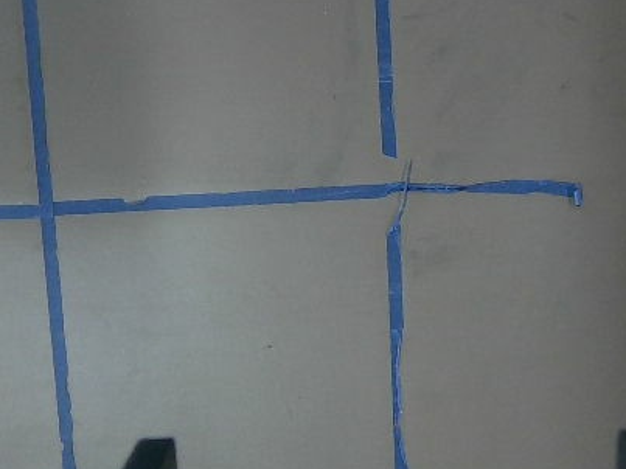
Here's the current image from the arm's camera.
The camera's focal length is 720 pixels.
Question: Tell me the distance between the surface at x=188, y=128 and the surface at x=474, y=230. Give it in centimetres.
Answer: about 21.2 cm

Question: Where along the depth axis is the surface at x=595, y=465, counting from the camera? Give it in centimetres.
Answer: about 53.1 cm

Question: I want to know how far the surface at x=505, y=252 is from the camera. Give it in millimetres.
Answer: about 507 mm

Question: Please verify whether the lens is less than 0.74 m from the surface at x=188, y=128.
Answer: yes

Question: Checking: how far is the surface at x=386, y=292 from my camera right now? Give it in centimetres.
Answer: about 51.4 cm

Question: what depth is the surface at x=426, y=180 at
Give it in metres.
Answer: about 0.500 m

